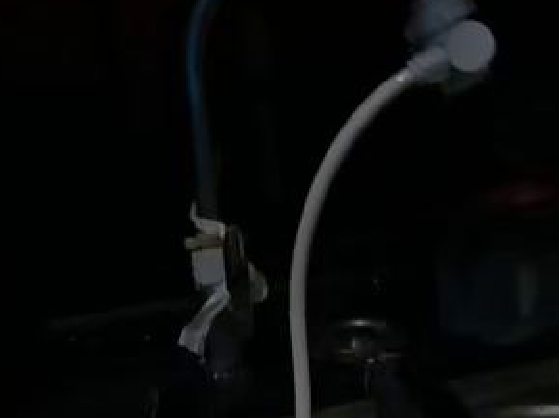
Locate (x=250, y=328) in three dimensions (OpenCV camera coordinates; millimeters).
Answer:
(-20, 78, 499)

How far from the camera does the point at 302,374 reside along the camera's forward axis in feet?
1.673

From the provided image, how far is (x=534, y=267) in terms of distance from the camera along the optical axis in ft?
1.984

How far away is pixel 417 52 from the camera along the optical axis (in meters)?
0.487

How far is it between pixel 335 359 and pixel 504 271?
0.148m

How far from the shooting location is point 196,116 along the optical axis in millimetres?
519

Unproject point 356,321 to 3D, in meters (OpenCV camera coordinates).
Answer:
(0.059, 0.088, 0.609)

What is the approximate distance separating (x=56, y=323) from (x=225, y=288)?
0.147 meters

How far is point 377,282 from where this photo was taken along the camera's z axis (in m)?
0.649

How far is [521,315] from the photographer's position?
1.993ft

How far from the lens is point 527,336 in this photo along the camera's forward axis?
0.610m

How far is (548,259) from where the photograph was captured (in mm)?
607

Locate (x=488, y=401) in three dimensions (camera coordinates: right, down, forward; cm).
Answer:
(15.1, 14.0, 56.3)

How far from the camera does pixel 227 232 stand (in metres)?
0.499
